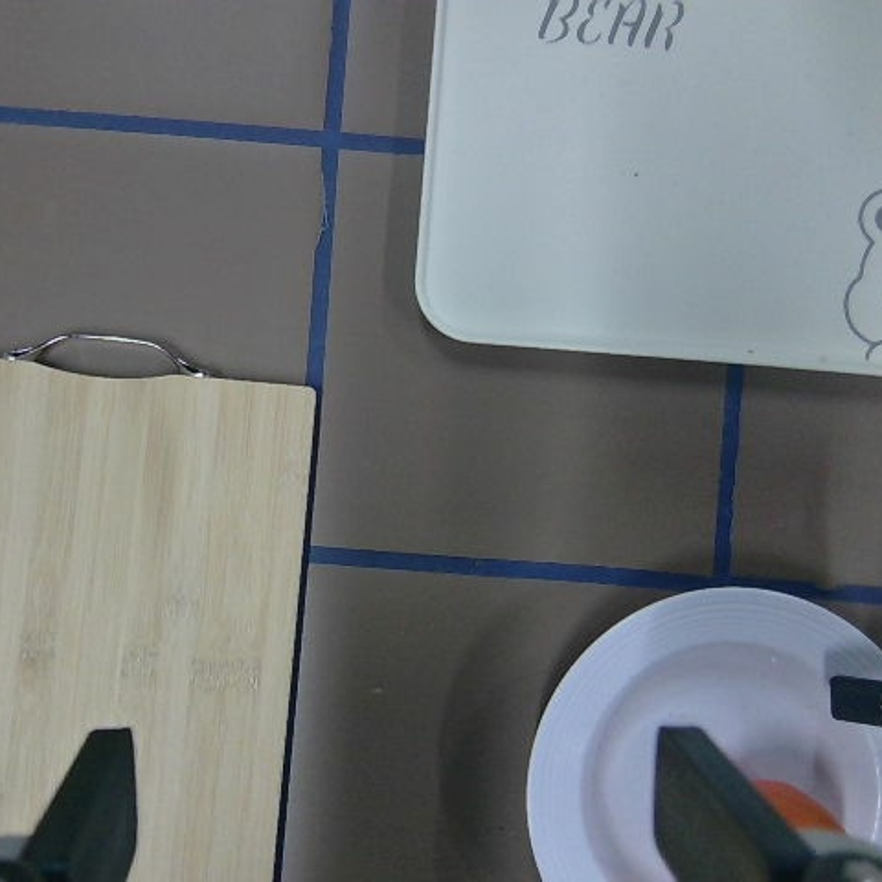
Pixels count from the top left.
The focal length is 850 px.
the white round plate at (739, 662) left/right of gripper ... Right.
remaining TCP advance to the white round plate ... 29.6 centimetres.
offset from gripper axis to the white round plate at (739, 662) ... 21.7 centimetres right / 9.4 centimetres down.
